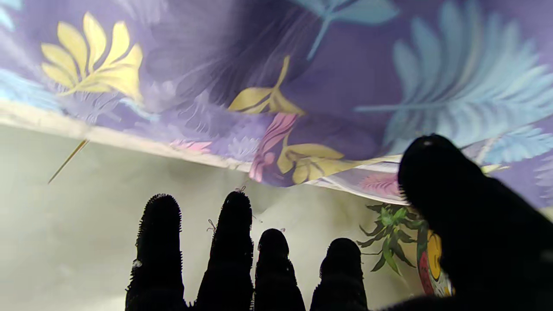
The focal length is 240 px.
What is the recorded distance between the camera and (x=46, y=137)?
39.4 cm

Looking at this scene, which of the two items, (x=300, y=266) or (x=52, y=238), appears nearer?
(x=52, y=238)

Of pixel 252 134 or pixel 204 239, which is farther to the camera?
pixel 204 239

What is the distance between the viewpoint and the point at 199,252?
510mm

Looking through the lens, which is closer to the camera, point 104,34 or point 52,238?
point 104,34

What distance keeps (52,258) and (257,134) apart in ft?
1.279

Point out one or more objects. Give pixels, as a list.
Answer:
- pillowcase [302,77]

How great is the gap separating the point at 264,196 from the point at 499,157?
0.527 metres

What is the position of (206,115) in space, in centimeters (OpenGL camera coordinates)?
(-6.0, 3.9, -21.9)

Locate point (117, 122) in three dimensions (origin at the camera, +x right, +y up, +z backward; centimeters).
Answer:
(-15.4, 3.6, -23.5)

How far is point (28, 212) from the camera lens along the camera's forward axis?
36.4 cm

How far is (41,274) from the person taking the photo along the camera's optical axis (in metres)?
0.349

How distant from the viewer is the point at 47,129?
0.985ft

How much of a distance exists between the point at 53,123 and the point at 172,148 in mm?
136

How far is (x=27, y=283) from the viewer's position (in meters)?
0.339

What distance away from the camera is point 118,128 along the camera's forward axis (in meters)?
0.244

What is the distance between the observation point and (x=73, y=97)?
7.56 inches

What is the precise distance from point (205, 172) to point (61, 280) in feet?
1.007
